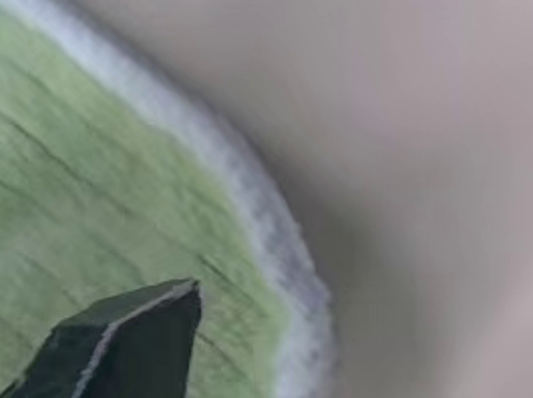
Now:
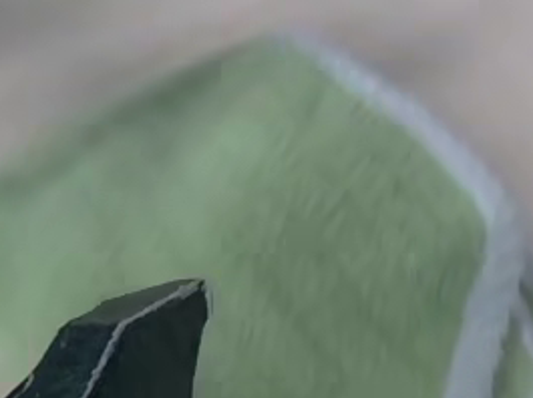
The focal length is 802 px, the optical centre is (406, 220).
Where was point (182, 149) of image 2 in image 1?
out of view
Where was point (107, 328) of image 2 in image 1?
on the gripper
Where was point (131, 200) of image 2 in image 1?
out of view
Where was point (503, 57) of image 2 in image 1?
out of view
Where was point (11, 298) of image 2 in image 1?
out of view
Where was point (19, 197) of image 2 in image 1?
out of view
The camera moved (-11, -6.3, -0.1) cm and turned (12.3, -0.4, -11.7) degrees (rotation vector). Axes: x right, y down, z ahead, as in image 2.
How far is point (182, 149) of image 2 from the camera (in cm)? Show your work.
Same point in image 1: out of view, so can't triangulate
Depth: about 24.2 cm
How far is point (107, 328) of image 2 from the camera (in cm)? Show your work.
Same point in image 1: it moves with the camera, so can't triangulate
Depth: about 7.7 cm
